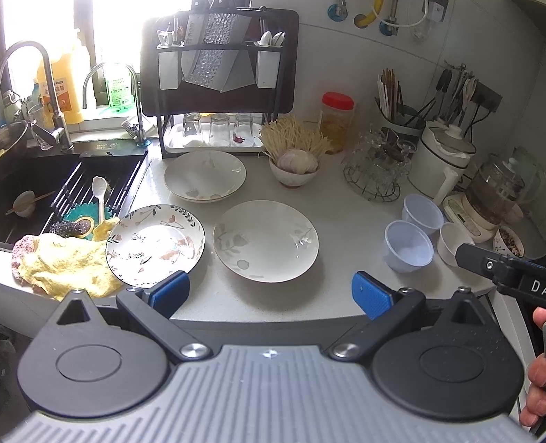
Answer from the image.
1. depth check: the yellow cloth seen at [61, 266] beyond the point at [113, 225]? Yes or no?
no
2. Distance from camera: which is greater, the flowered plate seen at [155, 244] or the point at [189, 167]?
Probably the point at [189, 167].
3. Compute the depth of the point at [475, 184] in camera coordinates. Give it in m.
Roughly 0.563 meters from the viewpoint.
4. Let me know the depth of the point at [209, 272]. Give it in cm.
I'd estimate 42.5 centimeters.
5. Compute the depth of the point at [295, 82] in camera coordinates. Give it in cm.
Maybe 66.6 centimeters.
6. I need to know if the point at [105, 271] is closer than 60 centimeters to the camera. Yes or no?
yes
